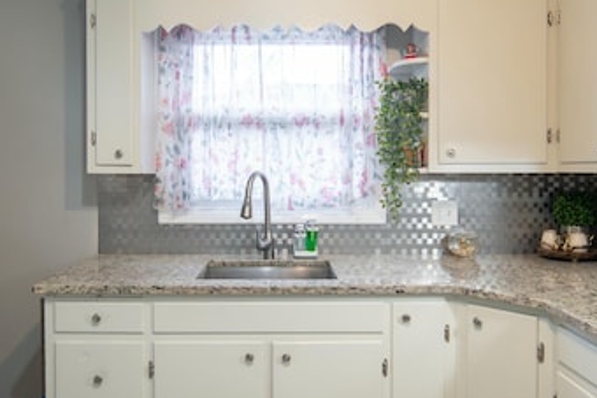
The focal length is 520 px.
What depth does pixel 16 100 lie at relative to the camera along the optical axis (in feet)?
8.27

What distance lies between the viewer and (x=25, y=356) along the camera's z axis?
2.55 m

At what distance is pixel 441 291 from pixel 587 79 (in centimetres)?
102

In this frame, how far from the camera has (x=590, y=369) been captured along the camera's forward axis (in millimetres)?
1535

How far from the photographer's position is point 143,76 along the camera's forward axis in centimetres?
228

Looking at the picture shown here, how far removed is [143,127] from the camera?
2297 millimetres

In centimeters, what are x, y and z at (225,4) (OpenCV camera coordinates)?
(-32, -85, 225)

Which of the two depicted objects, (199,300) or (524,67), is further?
(524,67)

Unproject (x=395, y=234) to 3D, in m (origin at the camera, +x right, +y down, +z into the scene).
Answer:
(0.47, 0.17, 2.58)

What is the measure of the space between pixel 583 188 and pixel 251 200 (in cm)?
159

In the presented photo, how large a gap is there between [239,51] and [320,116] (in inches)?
20.0

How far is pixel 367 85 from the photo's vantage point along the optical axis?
8.34ft

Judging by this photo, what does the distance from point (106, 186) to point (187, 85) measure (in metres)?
0.65

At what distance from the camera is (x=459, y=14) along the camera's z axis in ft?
7.58

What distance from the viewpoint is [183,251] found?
2.55 m

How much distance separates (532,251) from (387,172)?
32.6 inches

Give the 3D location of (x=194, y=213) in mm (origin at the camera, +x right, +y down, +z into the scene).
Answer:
(-525, 68, 2553)

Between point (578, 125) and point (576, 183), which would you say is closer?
point (578, 125)

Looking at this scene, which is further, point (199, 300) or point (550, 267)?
point (550, 267)

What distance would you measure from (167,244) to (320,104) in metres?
1.02

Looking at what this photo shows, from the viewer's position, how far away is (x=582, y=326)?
1504mm
